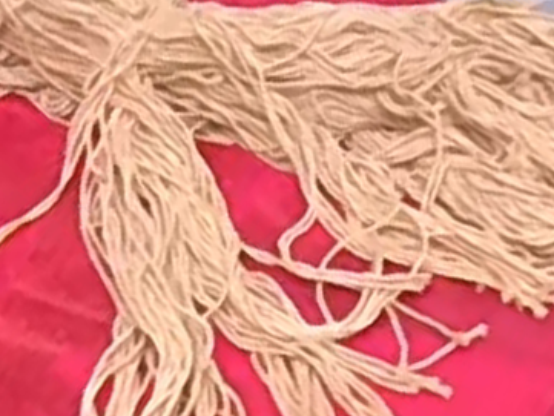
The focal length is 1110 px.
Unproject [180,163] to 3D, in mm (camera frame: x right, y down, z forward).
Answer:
(-41, -19, 480)

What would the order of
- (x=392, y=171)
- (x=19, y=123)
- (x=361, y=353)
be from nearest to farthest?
(x=361, y=353) < (x=392, y=171) < (x=19, y=123)

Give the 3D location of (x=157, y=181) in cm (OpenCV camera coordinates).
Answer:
(-5.0, -1.1, 46.9)

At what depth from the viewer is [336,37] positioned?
0.498m

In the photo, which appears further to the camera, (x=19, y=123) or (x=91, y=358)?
(x=19, y=123)

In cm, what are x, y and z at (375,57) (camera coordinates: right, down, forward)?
(4.3, -6.6, 48.5)

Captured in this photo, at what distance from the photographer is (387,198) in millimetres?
460

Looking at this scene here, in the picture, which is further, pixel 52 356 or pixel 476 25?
pixel 476 25

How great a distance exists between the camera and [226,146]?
1.658 feet

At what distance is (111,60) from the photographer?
516 mm

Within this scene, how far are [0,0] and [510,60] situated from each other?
0.241 meters

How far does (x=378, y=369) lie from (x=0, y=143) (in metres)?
0.224

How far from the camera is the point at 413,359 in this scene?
400 millimetres

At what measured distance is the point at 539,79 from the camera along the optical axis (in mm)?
486

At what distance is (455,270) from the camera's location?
43.1cm

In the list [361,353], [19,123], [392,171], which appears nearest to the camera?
[361,353]

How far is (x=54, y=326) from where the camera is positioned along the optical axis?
1.398 feet

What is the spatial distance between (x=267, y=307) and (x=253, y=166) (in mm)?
95

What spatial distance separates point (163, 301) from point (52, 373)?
4.7 cm

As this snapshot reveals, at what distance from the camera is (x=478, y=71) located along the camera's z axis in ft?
1.578

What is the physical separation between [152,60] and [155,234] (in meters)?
0.098

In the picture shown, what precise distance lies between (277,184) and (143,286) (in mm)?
95
